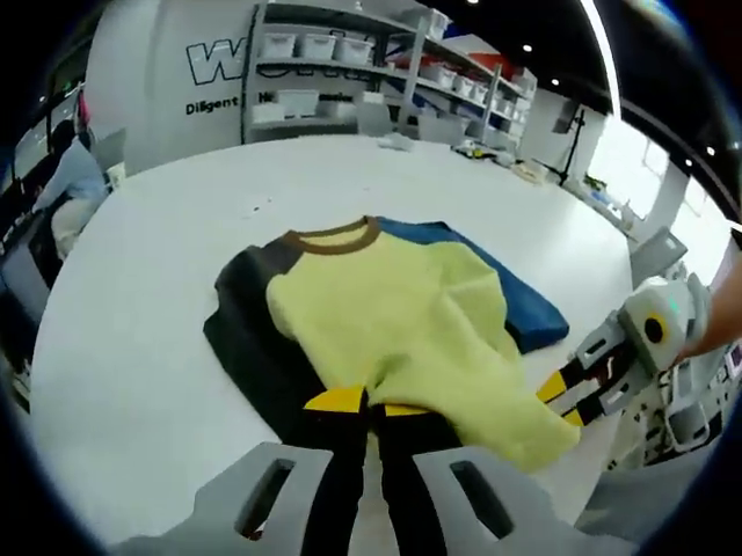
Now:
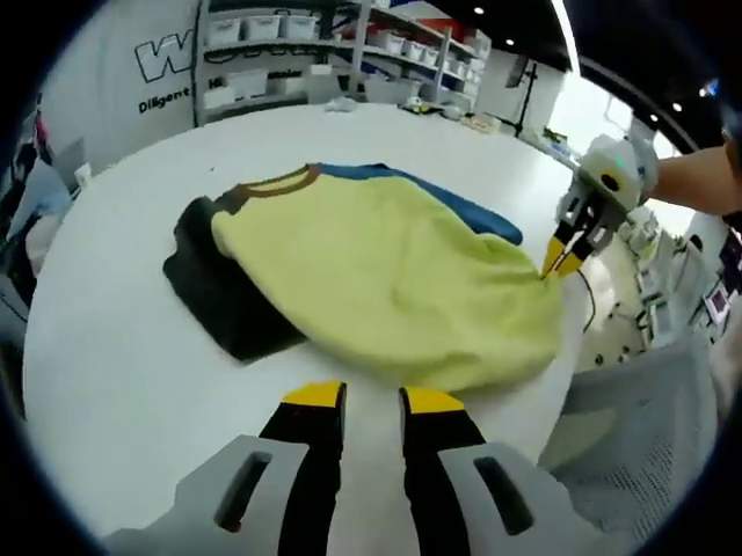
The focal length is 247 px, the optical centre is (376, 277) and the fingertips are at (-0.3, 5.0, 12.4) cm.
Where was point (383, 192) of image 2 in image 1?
[445, 262]
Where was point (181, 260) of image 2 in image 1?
[224, 323]
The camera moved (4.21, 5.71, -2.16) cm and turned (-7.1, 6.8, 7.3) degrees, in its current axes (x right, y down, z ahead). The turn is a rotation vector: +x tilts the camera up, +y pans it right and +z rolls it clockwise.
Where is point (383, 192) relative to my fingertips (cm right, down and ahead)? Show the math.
Same point in image 1: (445, 262)
Lens distortion: too large to triangulate
Depth ≈ 33.0 cm
Right of the camera ≈ 1.0 cm
Down from the camera ≈ -11.8 cm
Offset = (right, down, depth) − fingertips = (1.0, -11.8, 33.0) − (-0.3, 5.0, 12.4) = (1.3, -16.8, 20.6) cm
If I closed now, would that point be between the fingertips? no
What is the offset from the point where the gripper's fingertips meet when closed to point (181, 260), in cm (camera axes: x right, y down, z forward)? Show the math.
Same point in image 1: (224, 323)
Lens distortion: too large to triangulate
Depth ≈ 19.0 cm
Right of the camera ≈ -19.5 cm
Down from the camera ≈ -1.7 cm
Offset = (right, down, depth) − fingertips = (-19.5, -1.7, 19.0) − (-0.3, 5.0, 12.4) = (-19.2, -6.7, 6.6) cm
If I closed now, would that point be between the fingertips? no
